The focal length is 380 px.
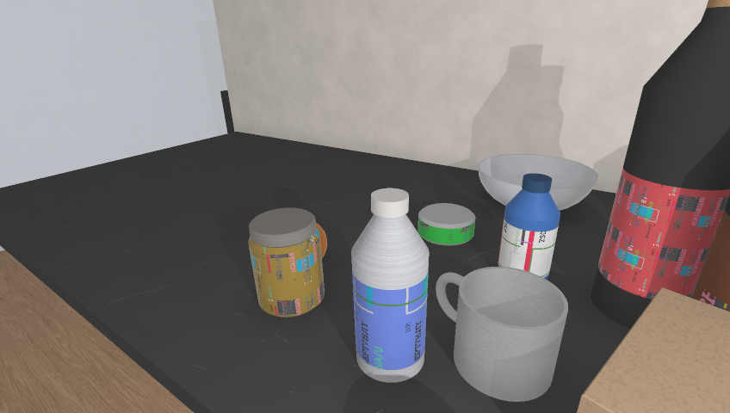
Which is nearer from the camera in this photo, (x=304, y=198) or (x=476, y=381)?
(x=476, y=381)

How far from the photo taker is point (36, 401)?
3.659 feet

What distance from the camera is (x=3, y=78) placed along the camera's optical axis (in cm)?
179.5

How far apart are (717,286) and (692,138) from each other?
0.118m

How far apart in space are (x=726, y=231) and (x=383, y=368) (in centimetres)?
28.9

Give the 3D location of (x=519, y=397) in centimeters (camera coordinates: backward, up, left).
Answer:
(-31.6, -15.8, -12.8)

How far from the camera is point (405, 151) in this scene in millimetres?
959

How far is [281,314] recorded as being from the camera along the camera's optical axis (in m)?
0.415

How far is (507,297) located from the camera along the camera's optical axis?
37.6cm

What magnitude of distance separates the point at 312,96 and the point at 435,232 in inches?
26.44

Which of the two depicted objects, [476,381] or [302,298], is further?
[302,298]

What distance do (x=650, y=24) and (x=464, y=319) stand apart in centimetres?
61.1

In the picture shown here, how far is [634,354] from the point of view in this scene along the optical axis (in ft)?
0.816

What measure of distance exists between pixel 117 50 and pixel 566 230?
93.66 inches

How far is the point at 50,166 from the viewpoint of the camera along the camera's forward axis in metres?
2.003

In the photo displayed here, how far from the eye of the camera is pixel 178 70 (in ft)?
7.541

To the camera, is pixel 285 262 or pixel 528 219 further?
pixel 528 219

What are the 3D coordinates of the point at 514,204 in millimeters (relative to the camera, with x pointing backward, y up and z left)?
(-440, 2, -172)

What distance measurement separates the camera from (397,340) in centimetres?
32.0

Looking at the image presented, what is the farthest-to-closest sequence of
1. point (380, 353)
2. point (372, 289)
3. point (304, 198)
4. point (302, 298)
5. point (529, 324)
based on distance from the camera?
point (304, 198)
point (302, 298)
point (529, 324)
point (380, 353)
point (372, 289)

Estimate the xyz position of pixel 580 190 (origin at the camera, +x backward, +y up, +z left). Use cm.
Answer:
(-58.6, 2.4, -33.0)

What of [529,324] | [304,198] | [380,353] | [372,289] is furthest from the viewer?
[304,198]

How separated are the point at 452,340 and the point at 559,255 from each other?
0.775ft
